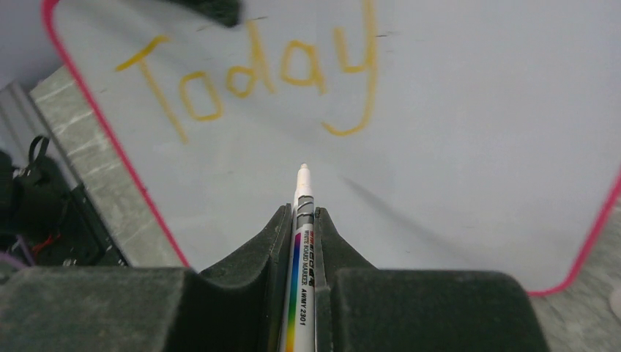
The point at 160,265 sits 38cm from the camera.
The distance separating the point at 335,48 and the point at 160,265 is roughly 33cm.
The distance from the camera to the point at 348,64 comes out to 18cm.
